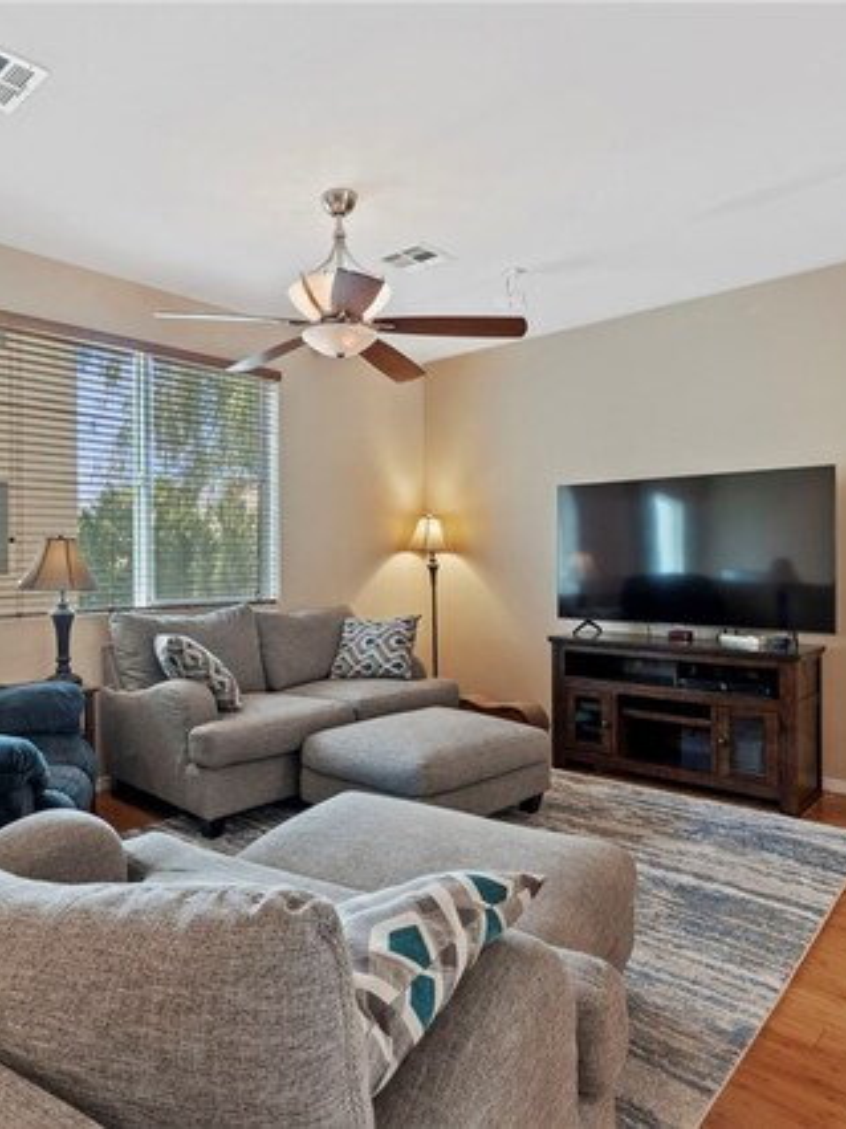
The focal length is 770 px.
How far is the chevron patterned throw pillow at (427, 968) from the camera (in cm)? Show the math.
Endpoints: (542, 877), (372, 1094)
True size ≈ 32.0 cm
Size in pixels = sqrt((542 - 372)^2 + (1094 - 877)^2) = 276 px
Distance = focal length * true size / size in pixels = 770 * 32.0 / 276 = 89.3 cm
